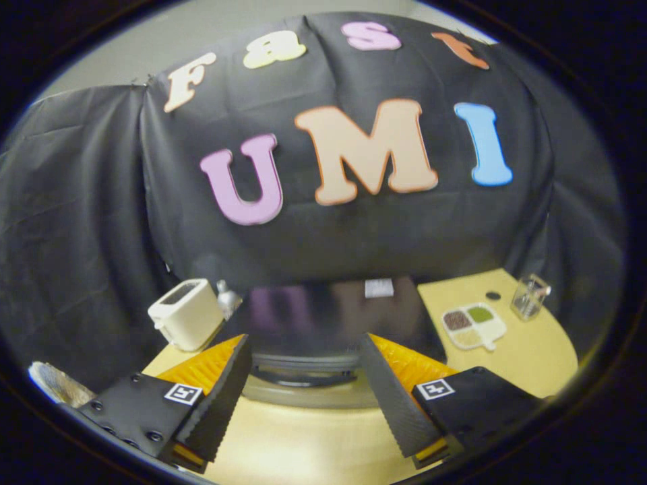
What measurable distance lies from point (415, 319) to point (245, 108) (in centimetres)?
75.7

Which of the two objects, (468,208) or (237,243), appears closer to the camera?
(468,208)

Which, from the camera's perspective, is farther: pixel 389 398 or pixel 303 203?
pixel 303 203

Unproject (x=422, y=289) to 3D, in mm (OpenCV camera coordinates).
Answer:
(312, 164, 632)

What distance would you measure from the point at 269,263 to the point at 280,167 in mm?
358

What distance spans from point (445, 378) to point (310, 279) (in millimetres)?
669

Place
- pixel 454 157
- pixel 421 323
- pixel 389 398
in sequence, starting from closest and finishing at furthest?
pixel 389 398 → pixel 421 323 → pixel 454 157

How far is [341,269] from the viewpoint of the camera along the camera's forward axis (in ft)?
2.285

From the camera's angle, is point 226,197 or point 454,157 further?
point 226,197

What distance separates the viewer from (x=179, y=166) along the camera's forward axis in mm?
637

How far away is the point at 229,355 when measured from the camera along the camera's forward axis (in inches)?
4.15

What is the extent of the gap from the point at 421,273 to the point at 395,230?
7.59 inches

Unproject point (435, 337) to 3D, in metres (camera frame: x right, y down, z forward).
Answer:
(0.143, 0.133, 0.228)

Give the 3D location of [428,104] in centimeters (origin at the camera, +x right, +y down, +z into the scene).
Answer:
(32.0, -46.8, 47.1)

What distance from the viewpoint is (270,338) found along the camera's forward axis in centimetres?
27.6

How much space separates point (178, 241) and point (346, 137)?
0.747 m

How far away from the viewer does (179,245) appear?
2.463ft

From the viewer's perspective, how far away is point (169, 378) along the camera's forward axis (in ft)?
0.218

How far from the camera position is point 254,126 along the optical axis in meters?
0.561

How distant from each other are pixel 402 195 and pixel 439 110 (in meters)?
0.342

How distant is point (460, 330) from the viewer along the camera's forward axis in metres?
0.409

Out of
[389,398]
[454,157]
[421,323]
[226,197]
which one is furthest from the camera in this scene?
[226,197]

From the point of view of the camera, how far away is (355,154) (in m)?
0.563
